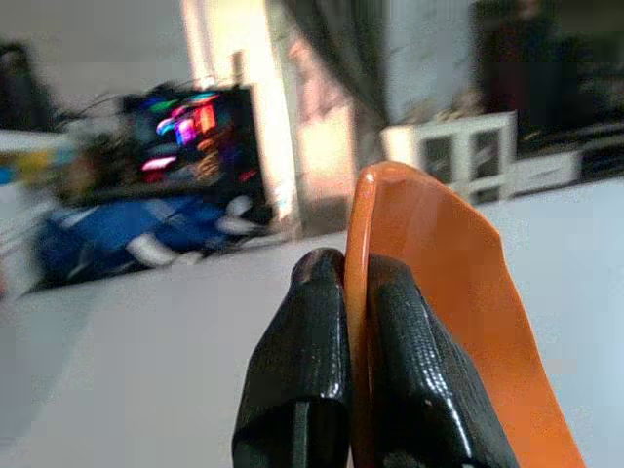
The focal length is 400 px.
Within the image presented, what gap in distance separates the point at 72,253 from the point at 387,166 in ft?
2.889

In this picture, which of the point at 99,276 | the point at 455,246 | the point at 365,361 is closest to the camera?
the point at 365,361

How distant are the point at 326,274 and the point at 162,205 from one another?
882 millimetres

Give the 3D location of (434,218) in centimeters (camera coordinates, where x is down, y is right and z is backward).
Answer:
(-0.6, 4.6, -15.3)

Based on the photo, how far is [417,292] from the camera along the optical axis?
7.3 centimetres

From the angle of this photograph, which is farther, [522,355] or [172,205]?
[172,205]

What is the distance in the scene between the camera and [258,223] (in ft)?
3.584

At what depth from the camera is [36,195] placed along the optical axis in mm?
889

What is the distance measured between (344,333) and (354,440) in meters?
0.018

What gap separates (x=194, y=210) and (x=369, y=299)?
89.2cm

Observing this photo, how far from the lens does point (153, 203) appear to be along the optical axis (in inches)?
34.66

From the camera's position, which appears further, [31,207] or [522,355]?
[31,207]

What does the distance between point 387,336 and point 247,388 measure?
2.4 centimetres

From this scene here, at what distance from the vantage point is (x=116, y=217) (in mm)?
841

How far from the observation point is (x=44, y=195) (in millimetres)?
913

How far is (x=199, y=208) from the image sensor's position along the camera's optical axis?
0.928 m

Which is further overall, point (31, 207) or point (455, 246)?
point (31, 207)

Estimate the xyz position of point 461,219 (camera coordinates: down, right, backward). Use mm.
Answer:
(-6, 60, -163)

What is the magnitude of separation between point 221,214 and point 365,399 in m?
0.954

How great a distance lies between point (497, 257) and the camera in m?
0.178

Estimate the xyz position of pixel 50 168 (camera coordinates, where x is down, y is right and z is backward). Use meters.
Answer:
(-0.155, -0.623, -0.935)

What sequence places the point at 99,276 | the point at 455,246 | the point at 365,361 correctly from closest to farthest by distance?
the point at 365,361, the point at 455,246, the point at 99,276

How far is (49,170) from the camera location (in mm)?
931
